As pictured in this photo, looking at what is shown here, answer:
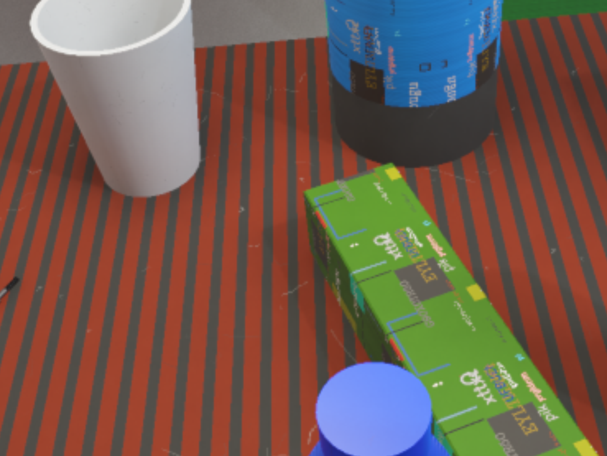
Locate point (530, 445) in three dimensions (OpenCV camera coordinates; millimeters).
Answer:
(79, 76, 343)

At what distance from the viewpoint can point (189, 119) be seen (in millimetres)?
499

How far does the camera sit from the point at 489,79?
1.631 feet

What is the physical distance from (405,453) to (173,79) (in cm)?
27.1

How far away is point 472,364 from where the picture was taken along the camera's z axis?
1.214 feet

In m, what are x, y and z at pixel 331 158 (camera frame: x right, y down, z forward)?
(0.015, -0.037, 0.525)

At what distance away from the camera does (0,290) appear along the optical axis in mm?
477

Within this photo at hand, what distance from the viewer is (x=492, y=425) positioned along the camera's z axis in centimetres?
35.0

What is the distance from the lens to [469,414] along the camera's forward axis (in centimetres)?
35.5

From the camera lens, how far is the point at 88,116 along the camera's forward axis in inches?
18.72

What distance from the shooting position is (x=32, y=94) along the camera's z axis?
1.942 feet
